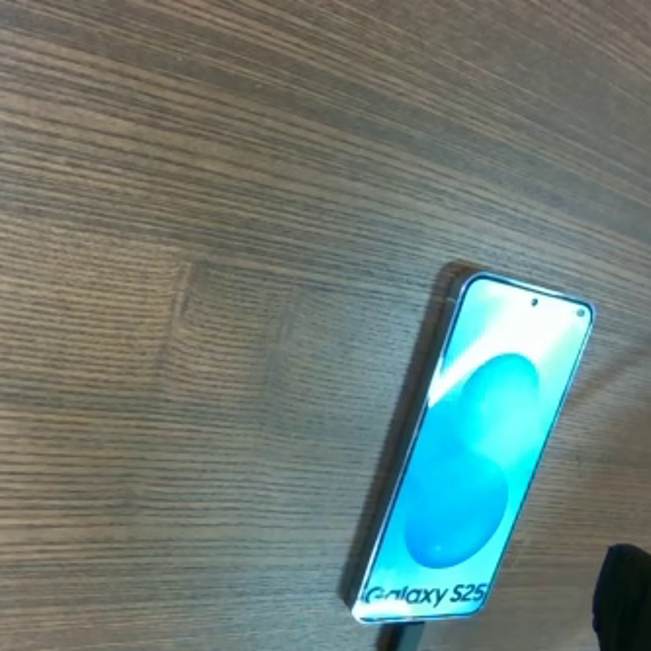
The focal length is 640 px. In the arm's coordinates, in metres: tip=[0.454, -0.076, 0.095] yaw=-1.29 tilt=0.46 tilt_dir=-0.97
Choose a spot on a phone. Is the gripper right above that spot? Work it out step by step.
Phone: at (517, 329)
Going straight down, the gripper lands at: (142, 365)
Error right in the picture ~ 0.135 m
Error up in the picture ~ -0.001 m
Picture right, in the arm's axes = (cos(yaw), sin(yaw)) = (cos(-1.29), sin(-1.29)) = (0.277, -0.961)
Picture up, in the arm's axes = (-sin(yaw), cos(yaw)) = (0.961, 0.277)
Move = error right * picture right + error up * picture up = 0.135 * (0.277, -0.961) + (-0.001) * (0.961, 0.277) = (0.036, -0.130) m
Goal = tip + move = (0.454, -0.076) + (0.036, -0.130) = (0.490, -0.206) m
Length of the move = sqrt(0.036**2 + (-0.130)**2) = 0.135 m
Lined up (within 0.02 m)? 0.135 >= 0.02, so no
